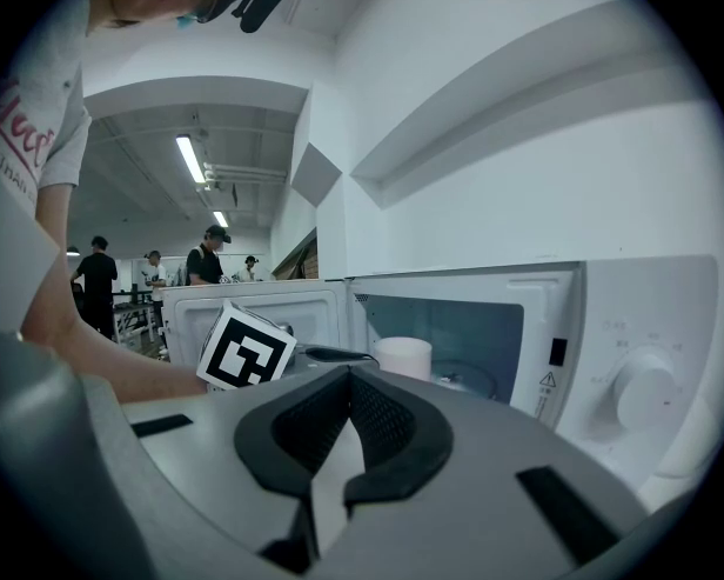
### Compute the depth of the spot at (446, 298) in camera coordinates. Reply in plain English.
The camera is separated from the spot at (446, 298) by 18.2 cm.

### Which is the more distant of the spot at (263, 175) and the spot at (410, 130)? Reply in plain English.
Of the spot at (263, 175) and the spot at (410, 130), the one sitting further away is the spot at (263, 175).

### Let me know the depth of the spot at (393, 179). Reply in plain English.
The spot at (393, 179) has a depth from the camera of 69.5 cm.

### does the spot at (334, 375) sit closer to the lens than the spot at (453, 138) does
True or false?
True.

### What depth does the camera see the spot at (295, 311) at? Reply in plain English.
The camera's distance to the spot at (295, 311) comes out to 31.5 cm.

